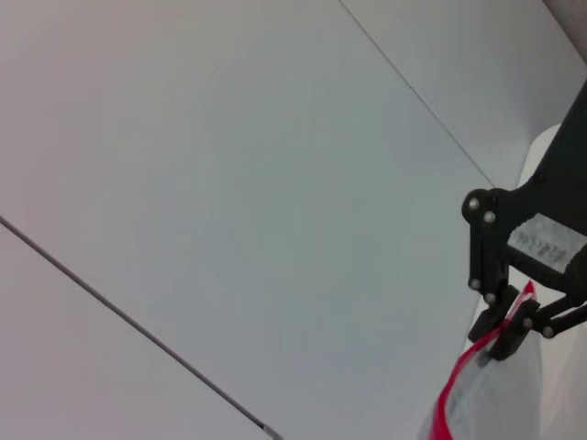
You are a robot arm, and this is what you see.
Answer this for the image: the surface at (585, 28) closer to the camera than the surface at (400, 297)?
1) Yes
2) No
2)
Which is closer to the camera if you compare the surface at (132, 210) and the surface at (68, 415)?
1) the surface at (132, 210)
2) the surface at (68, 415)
2)
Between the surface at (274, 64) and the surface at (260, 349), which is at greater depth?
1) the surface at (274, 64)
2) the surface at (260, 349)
1)
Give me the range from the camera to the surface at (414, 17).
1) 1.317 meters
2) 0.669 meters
2)
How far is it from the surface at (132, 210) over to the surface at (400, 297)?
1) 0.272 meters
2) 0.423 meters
1)
